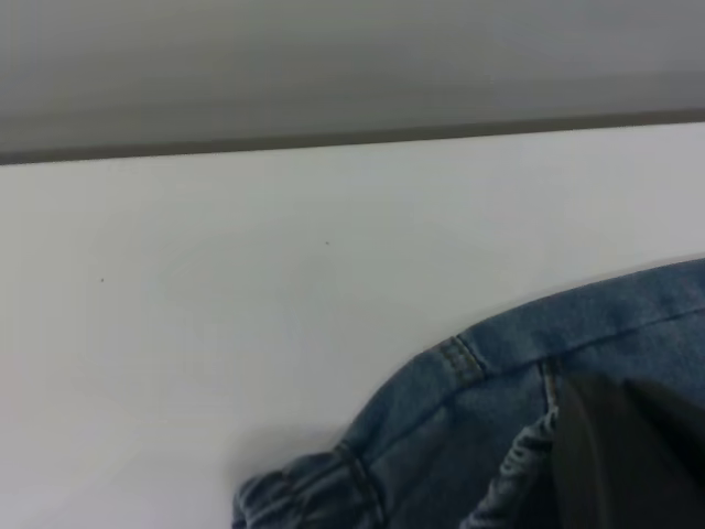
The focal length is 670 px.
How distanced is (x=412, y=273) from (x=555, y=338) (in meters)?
0.063

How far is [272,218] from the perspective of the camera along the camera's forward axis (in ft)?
0.949

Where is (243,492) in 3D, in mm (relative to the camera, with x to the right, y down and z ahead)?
(-42, 81, 247)

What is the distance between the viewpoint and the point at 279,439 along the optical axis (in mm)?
254

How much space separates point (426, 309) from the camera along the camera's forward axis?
10.84 inches

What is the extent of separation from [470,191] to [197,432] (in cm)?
15.2

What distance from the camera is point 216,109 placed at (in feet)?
1.098

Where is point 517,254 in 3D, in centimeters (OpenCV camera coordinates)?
(6.7, -0.7, 28.6)

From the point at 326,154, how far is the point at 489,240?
82mm

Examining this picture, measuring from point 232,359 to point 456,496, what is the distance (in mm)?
99

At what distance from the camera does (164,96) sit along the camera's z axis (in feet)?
1.080

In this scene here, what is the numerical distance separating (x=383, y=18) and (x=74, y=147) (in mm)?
164

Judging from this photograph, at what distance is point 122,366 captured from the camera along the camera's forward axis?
0.263 m

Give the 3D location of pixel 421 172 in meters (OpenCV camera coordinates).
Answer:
(0.028, -0.044, 0.301)

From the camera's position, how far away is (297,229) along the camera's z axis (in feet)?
0.943

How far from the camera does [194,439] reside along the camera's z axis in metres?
0.252

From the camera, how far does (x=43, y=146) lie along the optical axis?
33.3 centimetres

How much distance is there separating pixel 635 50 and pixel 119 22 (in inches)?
9.95
